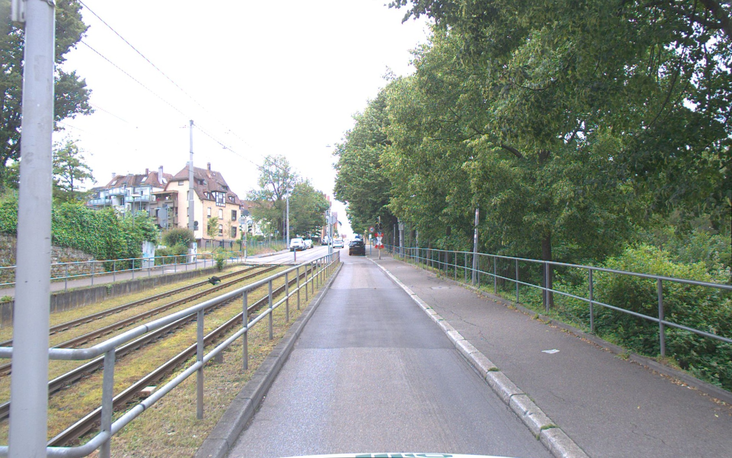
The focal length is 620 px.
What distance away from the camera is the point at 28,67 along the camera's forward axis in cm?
239

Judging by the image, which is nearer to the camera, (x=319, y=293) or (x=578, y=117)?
(x=578, y=117)

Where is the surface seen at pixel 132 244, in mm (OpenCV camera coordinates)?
(-12763, 950, 32770)

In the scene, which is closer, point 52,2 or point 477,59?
point 52,2

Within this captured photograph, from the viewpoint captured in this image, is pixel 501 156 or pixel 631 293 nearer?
pixel 501 156

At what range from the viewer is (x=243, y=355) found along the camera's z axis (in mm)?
7789

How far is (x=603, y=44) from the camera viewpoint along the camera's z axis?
5.68 meters

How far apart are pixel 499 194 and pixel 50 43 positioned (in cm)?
1174

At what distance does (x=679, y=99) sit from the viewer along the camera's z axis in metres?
7.92

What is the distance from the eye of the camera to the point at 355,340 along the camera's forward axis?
9324 mm

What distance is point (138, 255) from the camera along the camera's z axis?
33.4 metres

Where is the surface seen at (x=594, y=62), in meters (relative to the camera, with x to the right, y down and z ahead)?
(2.32, -1.61, 6.41)

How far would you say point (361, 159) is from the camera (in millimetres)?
42452

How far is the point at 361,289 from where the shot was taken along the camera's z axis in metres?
19.5

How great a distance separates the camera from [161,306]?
21778 mm

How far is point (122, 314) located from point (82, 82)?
18531 mm

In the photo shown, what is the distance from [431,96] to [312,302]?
526cm

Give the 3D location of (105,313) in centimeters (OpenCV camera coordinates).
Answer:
(-843, 266, 1946)

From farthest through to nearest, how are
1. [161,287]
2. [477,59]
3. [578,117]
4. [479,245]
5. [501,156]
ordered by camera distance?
[161,287] > [479,245] > [501,156] > [578,117] > [477,59]

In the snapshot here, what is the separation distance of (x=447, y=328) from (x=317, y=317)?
121 inches

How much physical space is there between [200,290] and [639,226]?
20.5m

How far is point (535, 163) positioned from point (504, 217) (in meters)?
1.97

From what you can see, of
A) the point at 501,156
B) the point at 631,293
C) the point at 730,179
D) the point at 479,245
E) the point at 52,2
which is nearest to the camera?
the point at 52,2
